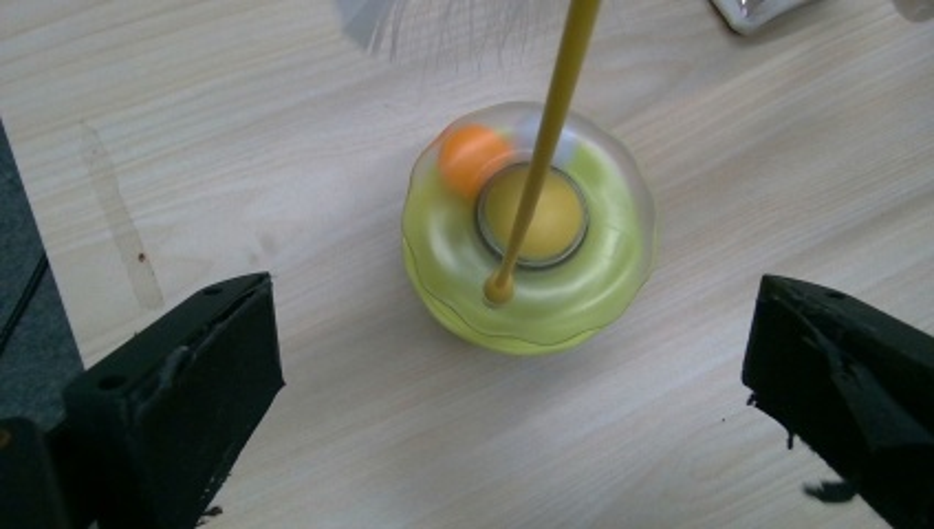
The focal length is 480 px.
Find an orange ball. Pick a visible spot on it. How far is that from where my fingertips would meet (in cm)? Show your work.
Where the fingertips would meet: pixel (510, 292), depth ≈ 11.2 cm
Orange ball: pixel (474, 153), depth ≈ 16.2 cm
Forward = object depth − fingertip depth = 16.2 − 11.2 = 5.0 cm
Right of the fingertips ≈ -0.7 cm
Down from the fingertips ≈ -4.4 cm
Distance = √(forward² + right² + down²) = √(5.0² + (-0.7)² + (-4.4)²) = 6.7 cm
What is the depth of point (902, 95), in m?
0.240
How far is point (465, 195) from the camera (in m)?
0.158
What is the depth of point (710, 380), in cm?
20.9
